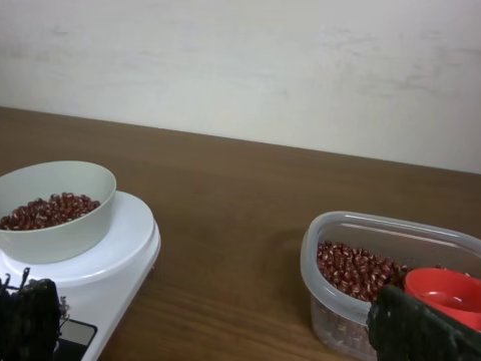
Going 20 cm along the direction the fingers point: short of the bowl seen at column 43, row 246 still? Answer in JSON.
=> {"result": false}
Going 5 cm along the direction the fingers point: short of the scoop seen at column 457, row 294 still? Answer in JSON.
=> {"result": true}
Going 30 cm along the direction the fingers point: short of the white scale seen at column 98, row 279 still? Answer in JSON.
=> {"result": false}
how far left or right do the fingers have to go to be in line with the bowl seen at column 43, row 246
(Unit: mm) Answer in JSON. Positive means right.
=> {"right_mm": -144}
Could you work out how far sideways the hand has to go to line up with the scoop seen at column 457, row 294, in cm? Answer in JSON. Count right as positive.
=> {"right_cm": 18.9}
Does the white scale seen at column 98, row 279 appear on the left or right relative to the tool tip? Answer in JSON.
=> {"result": "left"}
